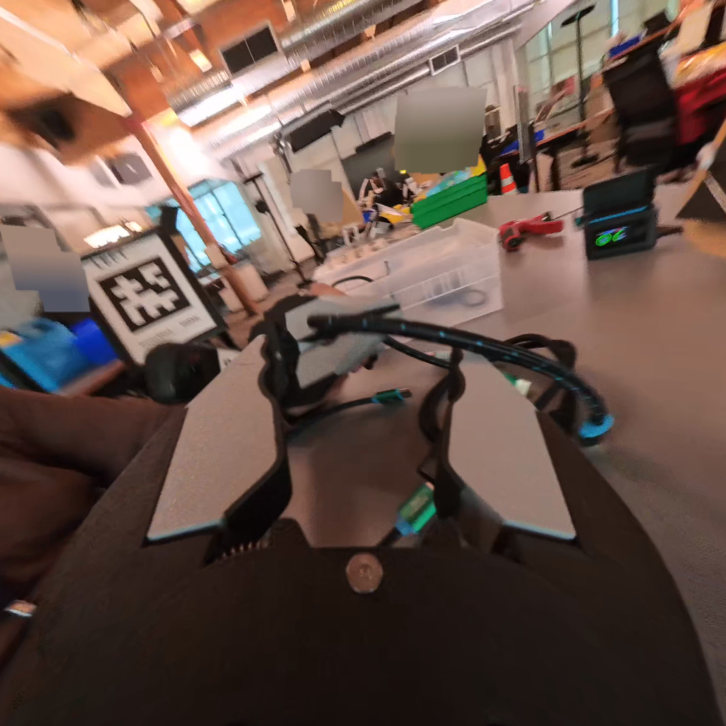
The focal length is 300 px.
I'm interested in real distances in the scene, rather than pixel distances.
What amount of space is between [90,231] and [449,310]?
6.040m

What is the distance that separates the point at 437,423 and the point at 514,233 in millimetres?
488

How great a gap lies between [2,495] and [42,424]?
0.096 m

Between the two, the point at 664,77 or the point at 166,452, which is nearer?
the point at 166,452

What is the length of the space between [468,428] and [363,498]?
0.613 feet

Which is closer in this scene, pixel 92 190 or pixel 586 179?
pixel 586 179

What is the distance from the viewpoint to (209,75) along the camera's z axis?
3.552 m

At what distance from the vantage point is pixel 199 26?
3.696 meters

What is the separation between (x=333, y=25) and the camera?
345.8 centimetres

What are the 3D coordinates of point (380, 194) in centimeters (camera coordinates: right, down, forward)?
(25.1, -240.2, 434.4)

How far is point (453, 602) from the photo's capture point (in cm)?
4.6

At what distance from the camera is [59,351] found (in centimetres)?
154.3

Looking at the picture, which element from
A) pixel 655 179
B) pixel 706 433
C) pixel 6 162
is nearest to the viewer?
pixel 706 433

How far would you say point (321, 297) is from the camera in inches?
8.83

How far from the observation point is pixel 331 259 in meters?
1.509

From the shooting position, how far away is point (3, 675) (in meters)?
0.213

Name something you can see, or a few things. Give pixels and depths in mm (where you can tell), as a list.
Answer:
- green plug (416, 506): 197 mm
- black box (621, 220): 390 mm
- marker sign (145, 294): 751 mm
- clear plastic bin (432, 267)
- grey table (628, 314): 305 mm

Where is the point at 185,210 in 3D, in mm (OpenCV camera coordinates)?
(-2721, -2328, 4659)
